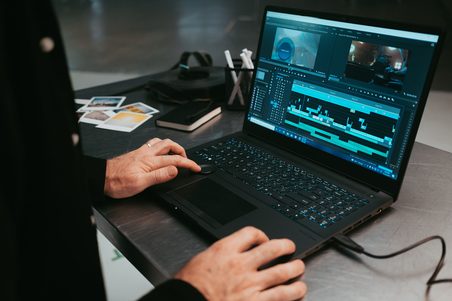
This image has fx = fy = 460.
Between the laptop seen at 313,130 and the polaroid photo of landscape seen at 124,121, the object deeper in the scene is the polaroid photo of landscape.
Between the black notebook seen at 189,115 and the laptop keyboard seen at 284,183, the object deeper in the scene is the black notebook.
Between point 370,175 and the mesh pencil holder seen at 237,86, the object deeper in the scene is the mesh pencil holder seen at 237,86.
Between the white pen seen at 233,78 and point 375,237, the object deeper in the scene is the white pen seen at 233,78.
Between point 50,53 and point 252,150, the object deeper in the scene is point 252,150.
The segment joining the laptop seen at 313,130 and the laptop keyboard seen at 284,183 has a length of 108mm.
